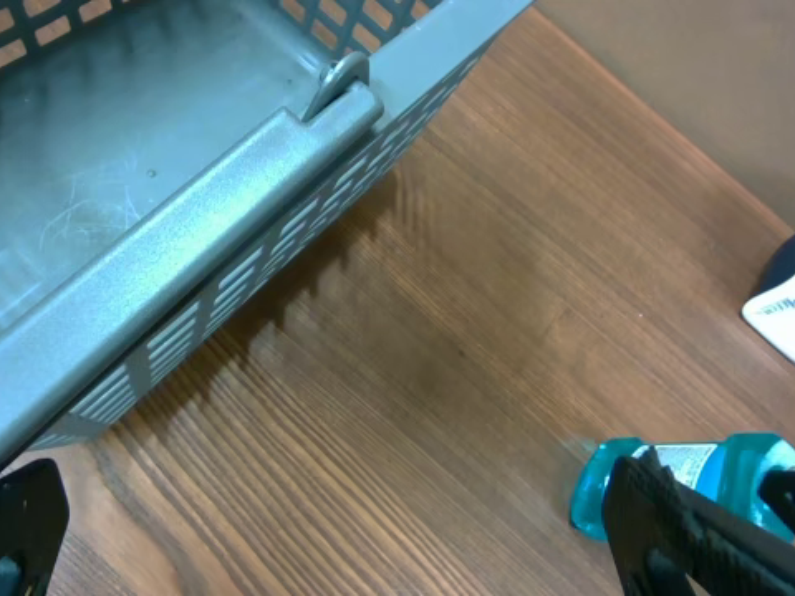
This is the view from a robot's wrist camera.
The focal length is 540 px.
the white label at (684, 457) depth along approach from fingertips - 7.2 inches.
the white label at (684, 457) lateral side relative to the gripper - Right.
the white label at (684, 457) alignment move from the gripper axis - Right 8.5 inches, then down 6.4 inches.
